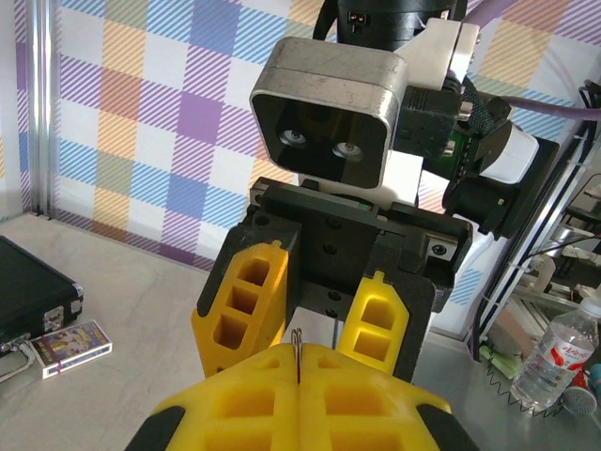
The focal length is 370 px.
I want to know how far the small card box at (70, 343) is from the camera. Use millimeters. That's 512 millimeters.
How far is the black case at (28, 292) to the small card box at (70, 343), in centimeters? I get 9.2 centimeters.
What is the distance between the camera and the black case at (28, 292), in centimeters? It's about 51.0 centimeters away.
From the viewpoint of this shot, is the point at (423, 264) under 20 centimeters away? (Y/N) Y.
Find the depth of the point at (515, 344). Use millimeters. It's roughly 767 millimeters from the lens.
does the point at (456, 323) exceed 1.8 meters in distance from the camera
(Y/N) N.
